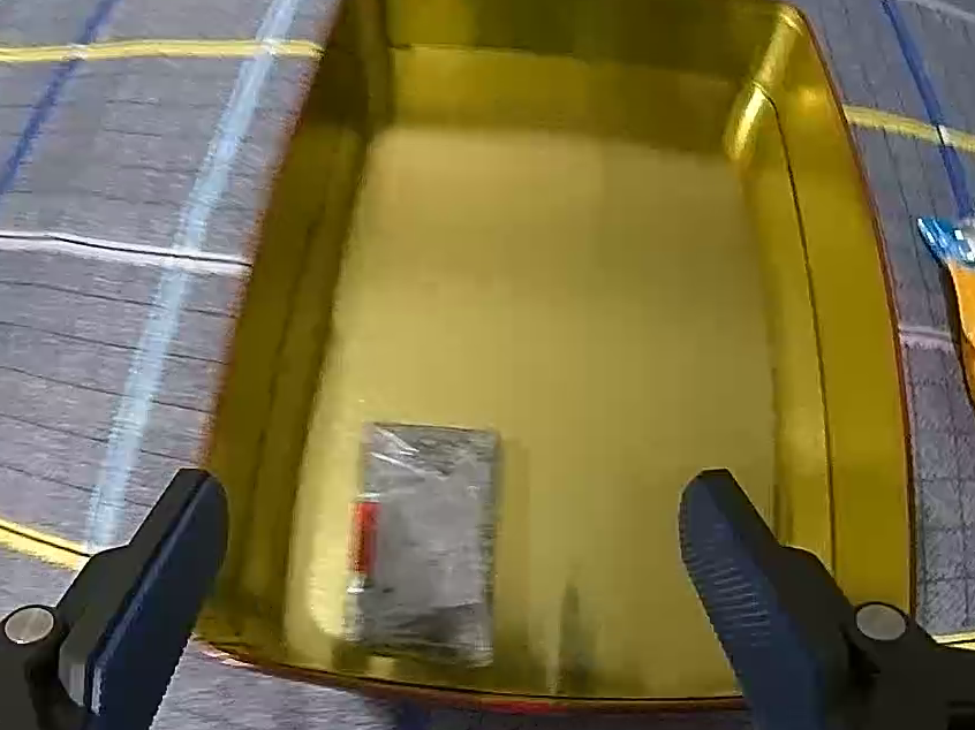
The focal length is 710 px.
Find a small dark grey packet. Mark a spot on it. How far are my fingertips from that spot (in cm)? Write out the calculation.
Where the fingertips would meet: pixel (452, 476), depth: about 13.1 cm
Small dark grey packet: pixel (429, 540), depth: about 16.5 cm
Ahead = object depth - fingertip depth = 16.5 - 13.1 = 3.4 cm
Right of the fingertips: about -0.6 cm
Down from the fingertips: about 2.6 cm
Distance = sqrt(ahead^2 + right^2 + down^2) = sqrt(3.4^2 + (-0.6)^2 + 2.6^2) = 4.3 cm
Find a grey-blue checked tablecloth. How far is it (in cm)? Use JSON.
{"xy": [20, 223], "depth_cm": 25.0}
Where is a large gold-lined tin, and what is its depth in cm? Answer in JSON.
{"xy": [573, 16], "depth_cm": 25.9}
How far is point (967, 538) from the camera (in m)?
0.18
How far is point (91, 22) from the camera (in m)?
0.31
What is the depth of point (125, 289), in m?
0.23
